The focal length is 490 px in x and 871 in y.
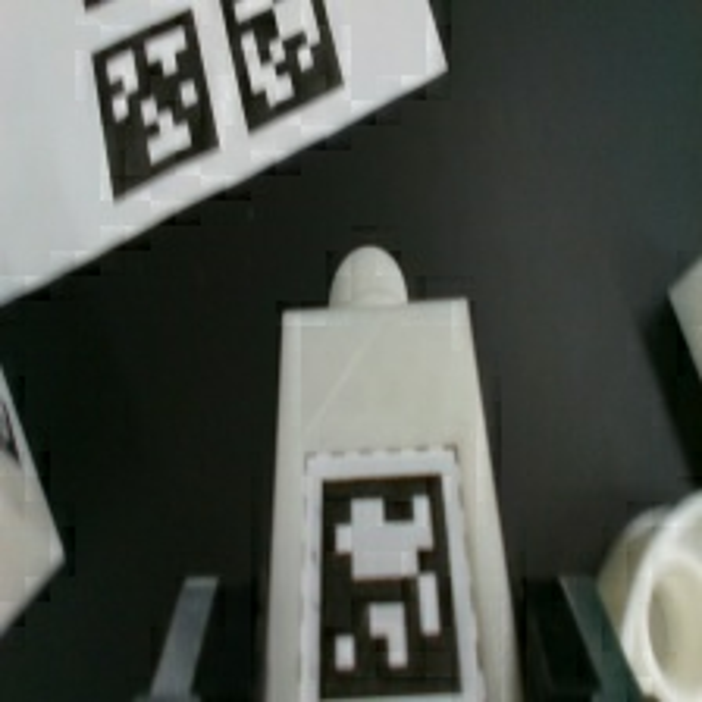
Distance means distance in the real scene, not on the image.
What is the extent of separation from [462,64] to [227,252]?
12.5 centimetres

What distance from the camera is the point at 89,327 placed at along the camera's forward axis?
206mm

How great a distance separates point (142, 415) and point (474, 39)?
7.23 inches

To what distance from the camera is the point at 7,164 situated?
0.713 ft

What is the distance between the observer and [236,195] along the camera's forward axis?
0.729 feet

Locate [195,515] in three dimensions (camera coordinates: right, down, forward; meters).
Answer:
(-0.063, 0.038, 0.195)

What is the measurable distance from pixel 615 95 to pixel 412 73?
0.102 metres

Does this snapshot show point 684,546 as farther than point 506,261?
No

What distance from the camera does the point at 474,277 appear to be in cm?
22.2

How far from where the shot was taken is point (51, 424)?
7.79 inches

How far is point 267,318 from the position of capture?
0.697ft

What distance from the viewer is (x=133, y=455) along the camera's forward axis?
198 mm

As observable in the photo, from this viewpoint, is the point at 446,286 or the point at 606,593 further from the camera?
the point at 446,286

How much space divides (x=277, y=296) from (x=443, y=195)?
0.081 m

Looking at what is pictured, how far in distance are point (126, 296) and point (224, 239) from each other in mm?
42

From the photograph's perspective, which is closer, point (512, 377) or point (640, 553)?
point (640, 553)

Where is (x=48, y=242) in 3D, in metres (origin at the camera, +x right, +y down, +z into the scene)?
(-0.131, -0.025, 0.212)

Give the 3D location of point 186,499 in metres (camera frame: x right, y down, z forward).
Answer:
(-0.067, 0.034, 0.196)

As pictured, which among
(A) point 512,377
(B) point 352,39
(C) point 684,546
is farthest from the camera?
(B) point 352,39

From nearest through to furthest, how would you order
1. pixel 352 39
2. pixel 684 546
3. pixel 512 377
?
1. pixel 684 546
2. pixel 512 377
3. pixel 352 39

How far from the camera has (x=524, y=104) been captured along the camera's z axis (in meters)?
0.242

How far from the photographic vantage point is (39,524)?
0.595ft

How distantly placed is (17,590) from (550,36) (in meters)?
0.270
